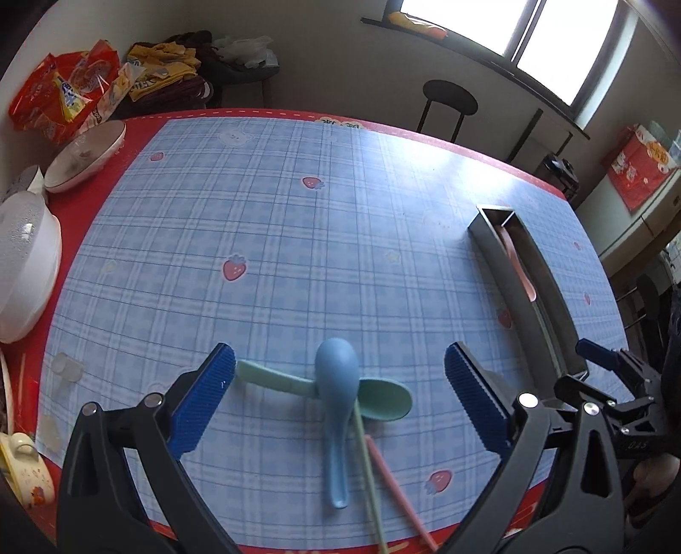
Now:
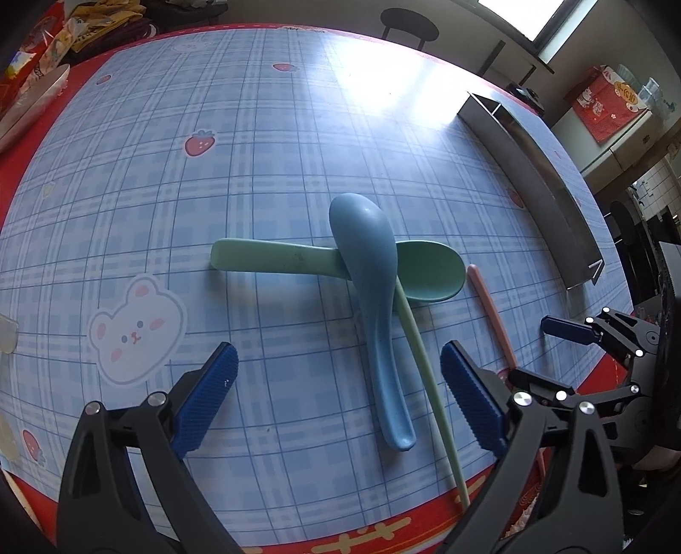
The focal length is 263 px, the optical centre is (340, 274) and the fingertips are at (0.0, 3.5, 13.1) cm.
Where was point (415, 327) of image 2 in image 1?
[363, 437]
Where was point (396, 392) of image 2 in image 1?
[341, 473]
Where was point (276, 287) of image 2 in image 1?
[276, 394]
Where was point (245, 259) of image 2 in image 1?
[256, 378]
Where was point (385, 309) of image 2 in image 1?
[342, 423]
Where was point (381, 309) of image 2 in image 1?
[339, 423]
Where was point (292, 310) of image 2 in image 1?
[284, 411]
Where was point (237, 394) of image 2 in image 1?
[240, 451]
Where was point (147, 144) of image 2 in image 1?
[193, 257]
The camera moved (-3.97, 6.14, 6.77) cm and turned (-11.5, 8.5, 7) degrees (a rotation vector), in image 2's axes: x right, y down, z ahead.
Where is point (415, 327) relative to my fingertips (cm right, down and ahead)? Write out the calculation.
In image 1: (363, 437)
Lens distortion: large, but it has little effect on this depth
With the camera's turn undone = (363, 437) rotated by (11.5, -8.5, -7) degrees = (338, 369)
Shift in x = 338 − 415 = -77 px
Pixels from centre = 338 − 340 = -2 px
Depth = (focal length × move right − pixels from centre × move ahead) ÷ shift = (263 × (-3.97) − (-2) × 6.77) ÷ (-77) = (-1044.11 − (-13.54)) ÷ (-77) = -1030.57 ÷ (-77) = 13.4 cm
Right of the camera ≈ 4.0 cm
Down from the camera ≈ 2.9 cm
From the fingertips = (right, down, depth) − fingertips = (4.0, 2.9, 13.4) − (0.0, 3.5, 13.1) = (4.0, -0.6, 0.3) cm
Between the fingers? maybe
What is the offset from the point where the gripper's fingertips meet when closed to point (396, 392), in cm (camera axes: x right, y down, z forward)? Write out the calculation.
In image 1: (341, 473)
Lens distortion: large, but it has little effect on this depth
With the camera's turn undone = (341, 473) rotated by (11.5, -8.5, -7) degrees = (323, 402)
Shift in x = 323 − 396 = -73 px
Pixels from centre = 323 − 340 = -17 px
Depth = (focal length × move right − pixels from centre × move ahead) ÷ shift = (263 × (-3.97) − (-17) × 6.77) ÷ (-73) = (-1044.11 − (-115.09)) ÷ (-73) = -929.02 ÷ (-73) = 12.7 cm
Right of the camera ≈ 2.9 cm
Down from the camera ≈ 6.3 cm
From the fingertips = (right, down, depth) − fingertips = (2.9, 6.3, 12.7) − (0.0, 3.5, 13.1) = (2.9, 2.8, -0.4) cm
Between the fingers? no
